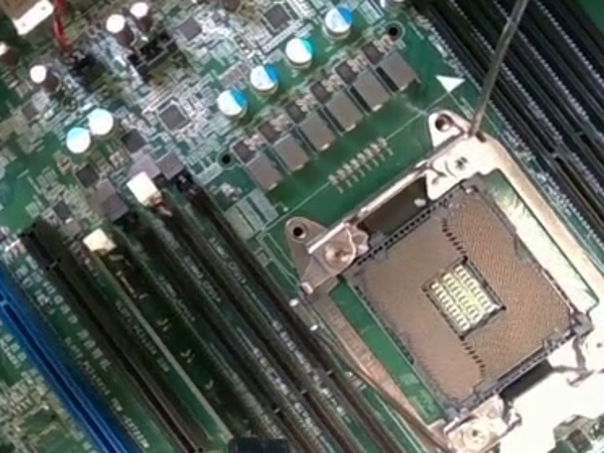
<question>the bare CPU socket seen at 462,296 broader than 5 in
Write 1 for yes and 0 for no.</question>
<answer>0</answer>
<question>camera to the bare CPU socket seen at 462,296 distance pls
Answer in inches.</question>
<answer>7.9</answer>
